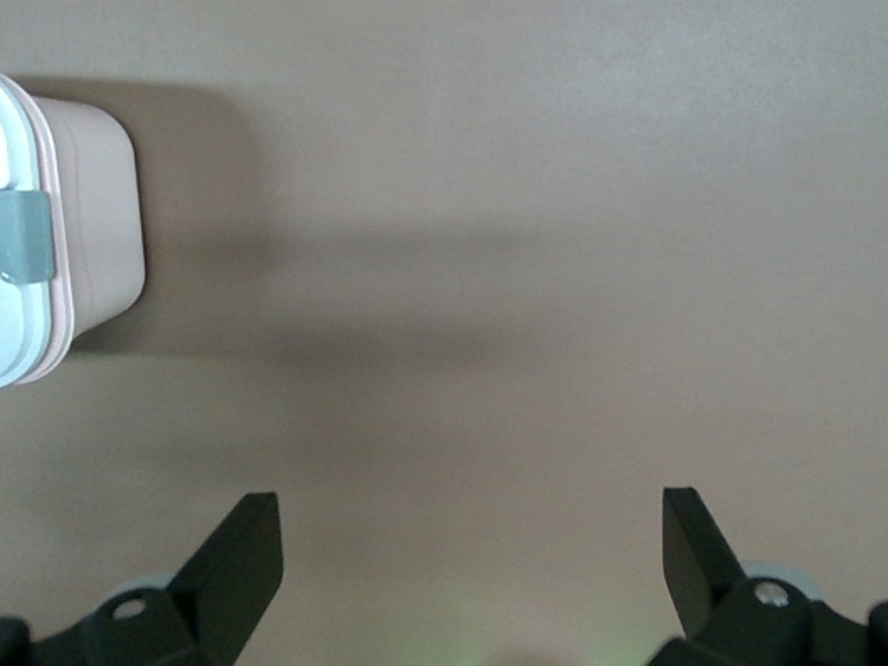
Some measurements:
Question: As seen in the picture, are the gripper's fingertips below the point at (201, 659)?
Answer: no

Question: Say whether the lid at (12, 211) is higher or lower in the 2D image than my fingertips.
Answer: higher

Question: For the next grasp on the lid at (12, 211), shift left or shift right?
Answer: left

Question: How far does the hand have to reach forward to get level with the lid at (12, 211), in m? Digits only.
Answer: 0.246

